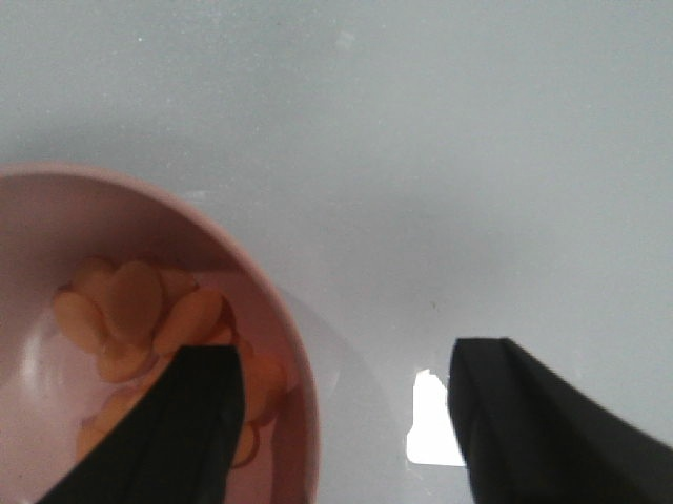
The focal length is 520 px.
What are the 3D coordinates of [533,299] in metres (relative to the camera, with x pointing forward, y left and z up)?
(0.177, -0.068, -0.020)

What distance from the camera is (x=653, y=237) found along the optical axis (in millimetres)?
175

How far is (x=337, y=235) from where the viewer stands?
18.1cm

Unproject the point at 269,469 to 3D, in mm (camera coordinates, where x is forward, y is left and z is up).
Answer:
(171, 21, -76)

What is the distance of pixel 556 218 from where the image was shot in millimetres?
176

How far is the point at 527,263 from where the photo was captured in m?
0.18

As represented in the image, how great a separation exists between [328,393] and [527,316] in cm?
7.3

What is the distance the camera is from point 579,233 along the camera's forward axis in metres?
0.18

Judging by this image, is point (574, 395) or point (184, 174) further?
point (184, 174)

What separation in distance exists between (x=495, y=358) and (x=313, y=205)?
0.10 meters

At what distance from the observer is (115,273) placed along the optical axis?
0.17 meters

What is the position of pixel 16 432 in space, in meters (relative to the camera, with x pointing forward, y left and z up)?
(0.179, 0.109, -0.066)

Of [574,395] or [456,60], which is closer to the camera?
[574,395]

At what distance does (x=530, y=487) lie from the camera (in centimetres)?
8.6

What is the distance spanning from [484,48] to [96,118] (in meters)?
0.14

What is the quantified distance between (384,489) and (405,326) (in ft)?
0.19

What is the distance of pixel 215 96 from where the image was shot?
0.18m

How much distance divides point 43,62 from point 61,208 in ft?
0.25

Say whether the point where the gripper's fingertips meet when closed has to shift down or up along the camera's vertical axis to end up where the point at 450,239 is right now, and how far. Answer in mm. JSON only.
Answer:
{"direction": "up", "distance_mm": 32}

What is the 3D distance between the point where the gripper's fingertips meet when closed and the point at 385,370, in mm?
67

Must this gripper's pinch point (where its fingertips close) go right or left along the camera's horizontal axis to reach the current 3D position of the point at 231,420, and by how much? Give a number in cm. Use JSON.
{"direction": "left", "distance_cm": 2.3}

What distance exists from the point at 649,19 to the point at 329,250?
0.434ft

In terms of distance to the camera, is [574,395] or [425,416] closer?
[574,395]

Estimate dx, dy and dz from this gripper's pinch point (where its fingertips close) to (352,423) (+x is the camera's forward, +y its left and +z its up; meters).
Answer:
(0.065, -0.004, -0.032)

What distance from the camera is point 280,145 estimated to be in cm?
18.2
